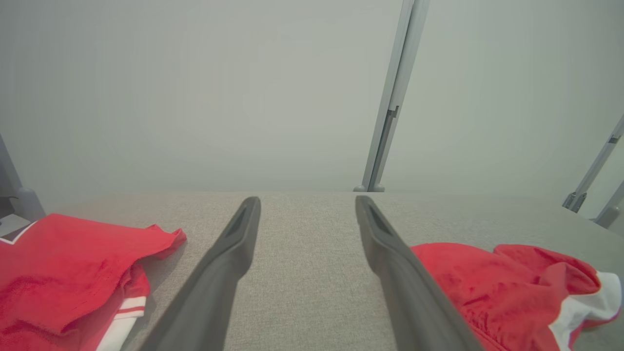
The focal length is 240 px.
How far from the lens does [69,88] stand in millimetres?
518

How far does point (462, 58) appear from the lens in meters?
0.67

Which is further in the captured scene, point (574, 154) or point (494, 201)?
point (574, 154)

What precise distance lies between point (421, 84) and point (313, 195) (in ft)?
1.65

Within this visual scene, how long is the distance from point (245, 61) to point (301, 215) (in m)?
0.42

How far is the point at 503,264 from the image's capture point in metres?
0.23

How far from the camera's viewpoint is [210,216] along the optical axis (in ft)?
1.18

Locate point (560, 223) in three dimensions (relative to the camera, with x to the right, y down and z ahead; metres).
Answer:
(0.497, 0.075, 0.457)

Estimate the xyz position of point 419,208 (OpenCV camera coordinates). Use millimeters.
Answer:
(201, 41, 447)

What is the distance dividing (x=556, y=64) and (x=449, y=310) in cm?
108.1

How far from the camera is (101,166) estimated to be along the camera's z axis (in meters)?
0.61

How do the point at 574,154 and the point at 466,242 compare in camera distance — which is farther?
the point at 574,154

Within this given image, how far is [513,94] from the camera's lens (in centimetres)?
74.7

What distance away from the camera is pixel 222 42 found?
0.55 metres

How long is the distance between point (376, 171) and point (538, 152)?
650 mm

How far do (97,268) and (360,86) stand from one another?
65.7 centimetres

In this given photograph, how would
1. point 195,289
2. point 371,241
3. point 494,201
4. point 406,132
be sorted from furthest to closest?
point 406,132, point 494,201, point 371,241, point 195,289

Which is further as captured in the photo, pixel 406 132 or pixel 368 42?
pixel 406 132

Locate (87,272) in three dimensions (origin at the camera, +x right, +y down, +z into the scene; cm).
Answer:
(-18.5, 7.1, 18.9)

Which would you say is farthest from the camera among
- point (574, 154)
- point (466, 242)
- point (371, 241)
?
point (574, 154)

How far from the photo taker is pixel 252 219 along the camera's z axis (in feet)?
0.29

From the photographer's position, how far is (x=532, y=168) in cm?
90.9

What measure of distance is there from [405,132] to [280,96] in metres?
0.41
